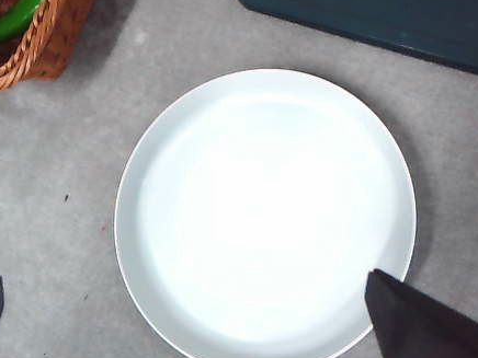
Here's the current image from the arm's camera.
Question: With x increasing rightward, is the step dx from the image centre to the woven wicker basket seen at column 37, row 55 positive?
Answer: No

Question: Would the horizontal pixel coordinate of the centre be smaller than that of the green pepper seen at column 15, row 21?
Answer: No

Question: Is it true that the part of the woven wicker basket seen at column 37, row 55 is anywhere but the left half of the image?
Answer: No

